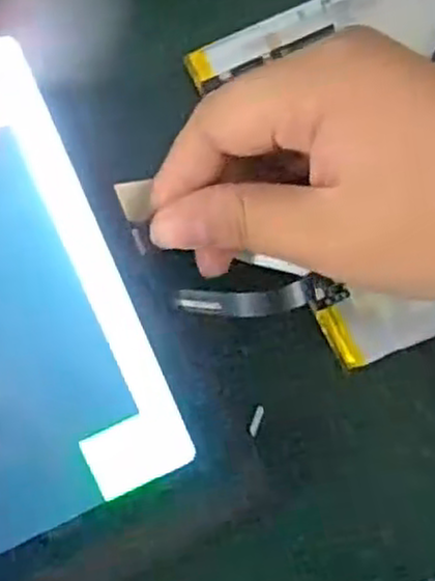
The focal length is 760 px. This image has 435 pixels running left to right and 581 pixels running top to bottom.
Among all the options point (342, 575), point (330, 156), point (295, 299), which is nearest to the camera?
point (330, 156)

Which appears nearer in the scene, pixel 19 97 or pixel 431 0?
pixel 19 97

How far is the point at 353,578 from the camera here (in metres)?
0.270

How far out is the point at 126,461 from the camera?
0.766 ft

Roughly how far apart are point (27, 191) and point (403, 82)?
104 mm

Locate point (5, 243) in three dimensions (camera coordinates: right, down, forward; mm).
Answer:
(-60, -13, 210)

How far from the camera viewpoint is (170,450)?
23.7 centimetres

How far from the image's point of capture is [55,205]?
210 mm

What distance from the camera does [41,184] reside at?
0.681 feet

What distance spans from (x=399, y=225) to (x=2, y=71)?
0.111 meters

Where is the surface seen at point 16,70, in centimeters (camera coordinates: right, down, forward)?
(-5.4, -5.9, 19.6)

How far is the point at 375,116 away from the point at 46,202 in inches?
3.60

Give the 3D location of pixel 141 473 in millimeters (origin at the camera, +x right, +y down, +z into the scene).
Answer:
(-23, 54, 236)

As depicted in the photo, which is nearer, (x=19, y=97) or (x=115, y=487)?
(x=19, y=97)

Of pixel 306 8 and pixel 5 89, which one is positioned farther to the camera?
pixel 306 8

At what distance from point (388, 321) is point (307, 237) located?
0.083 m

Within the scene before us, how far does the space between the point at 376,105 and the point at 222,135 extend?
41mm

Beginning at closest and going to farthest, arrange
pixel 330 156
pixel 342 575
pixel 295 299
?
pixel 330 156
pixel 295 299
pixel 342 575

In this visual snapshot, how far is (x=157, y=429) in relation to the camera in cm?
23.3

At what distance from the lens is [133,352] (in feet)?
0.741

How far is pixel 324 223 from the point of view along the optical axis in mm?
199

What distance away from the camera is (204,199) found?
0.212m

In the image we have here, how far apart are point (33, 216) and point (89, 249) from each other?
0.018 metres
